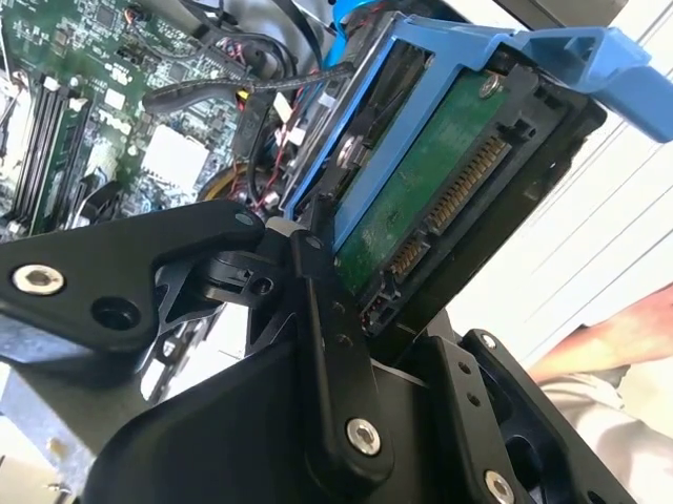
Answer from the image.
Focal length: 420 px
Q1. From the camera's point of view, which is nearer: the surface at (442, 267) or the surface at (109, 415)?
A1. the surface at (109, 415)

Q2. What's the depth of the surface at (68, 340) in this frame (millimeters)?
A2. approx. 62 millimetres

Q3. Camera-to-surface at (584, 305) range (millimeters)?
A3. approx. 440 millimetres

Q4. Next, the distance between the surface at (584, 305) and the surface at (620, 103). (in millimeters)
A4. approx. 428 millimetres

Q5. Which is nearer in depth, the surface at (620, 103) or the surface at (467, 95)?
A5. the surface at (620, 103)

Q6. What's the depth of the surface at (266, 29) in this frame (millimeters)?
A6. approx. 311 millimetres

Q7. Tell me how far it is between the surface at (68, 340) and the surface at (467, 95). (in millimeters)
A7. approx. 100 millimetres

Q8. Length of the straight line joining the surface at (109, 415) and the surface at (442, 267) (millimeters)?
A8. approx. 76 millimetres

